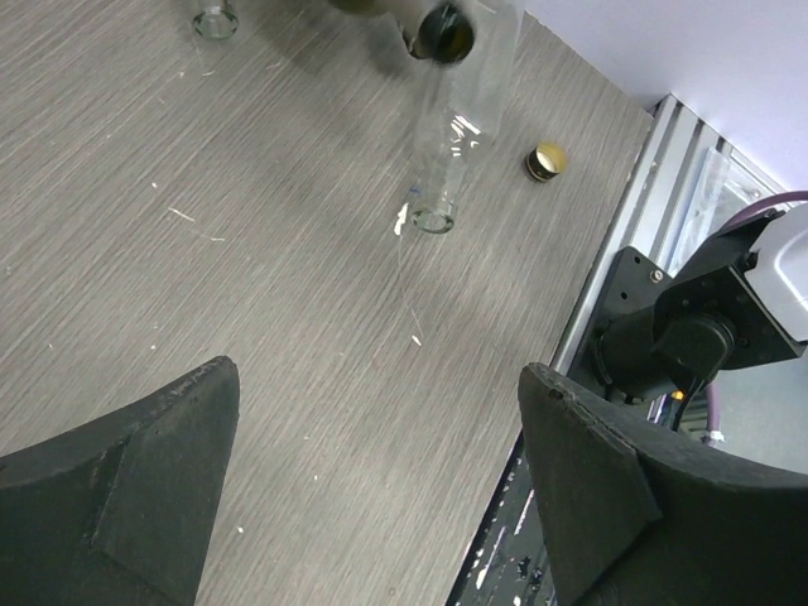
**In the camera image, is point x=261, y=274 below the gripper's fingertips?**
No.

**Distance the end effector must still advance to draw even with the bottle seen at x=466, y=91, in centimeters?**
28.4 cm more.

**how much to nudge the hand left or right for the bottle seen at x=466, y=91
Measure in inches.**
Close to 2.4 in right.

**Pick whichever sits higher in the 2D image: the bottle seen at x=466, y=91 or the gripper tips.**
The bottle seen at x=466, y=91 is higher in the 2D image.

